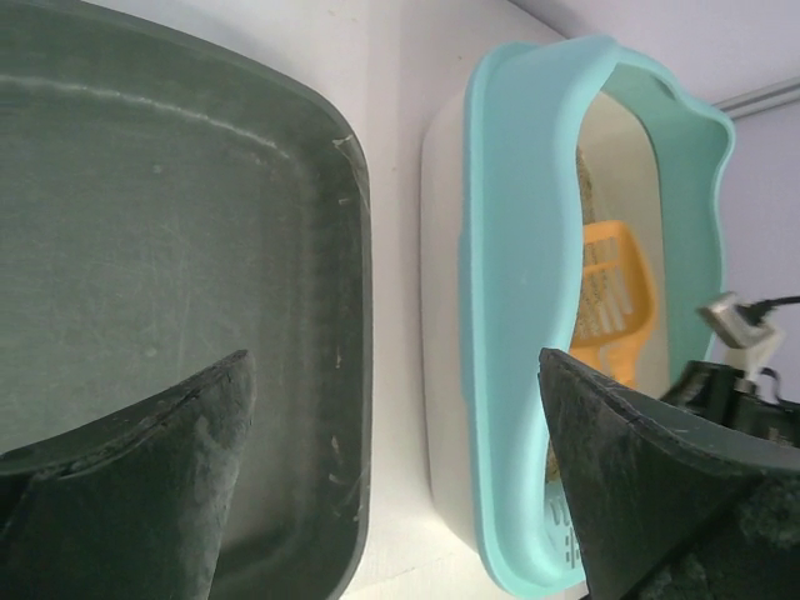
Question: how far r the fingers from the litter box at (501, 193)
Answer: around 24.3 centimeters

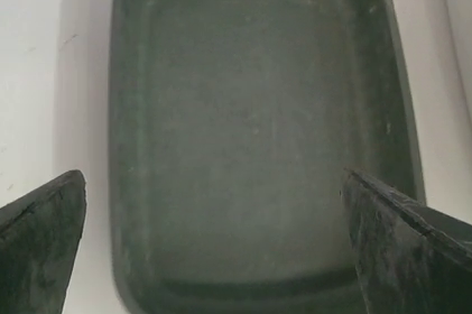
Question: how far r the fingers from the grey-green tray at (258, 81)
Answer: around 29.6 centimeters

